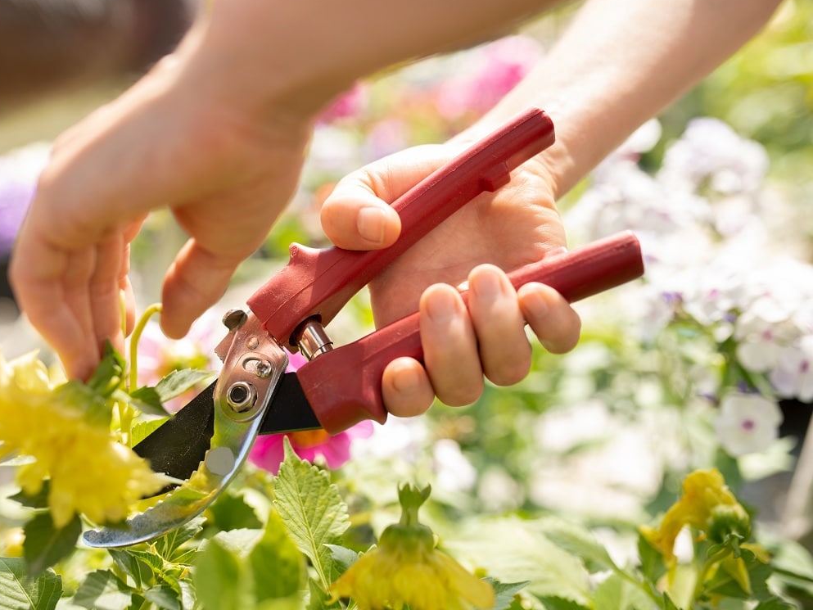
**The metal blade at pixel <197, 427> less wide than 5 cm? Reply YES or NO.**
YES.

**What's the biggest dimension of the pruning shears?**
21.6 cm.

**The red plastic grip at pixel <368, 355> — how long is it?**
12.2 cm.

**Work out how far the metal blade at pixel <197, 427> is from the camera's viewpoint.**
40.4 cm.

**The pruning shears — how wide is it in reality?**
6.3 cm.

